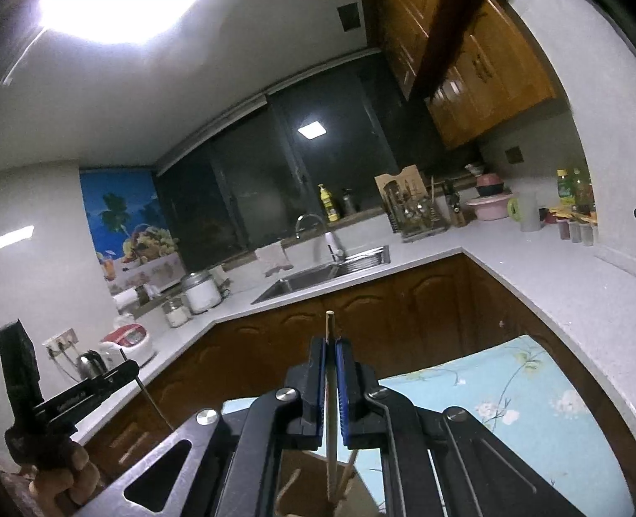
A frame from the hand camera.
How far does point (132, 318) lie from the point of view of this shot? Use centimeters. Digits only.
134.8
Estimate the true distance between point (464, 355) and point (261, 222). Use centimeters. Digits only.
171.6
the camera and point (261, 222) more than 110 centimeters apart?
yes
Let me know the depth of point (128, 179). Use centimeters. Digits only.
177.4
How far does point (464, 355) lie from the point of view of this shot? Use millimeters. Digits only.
1141
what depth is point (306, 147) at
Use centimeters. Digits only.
181.5
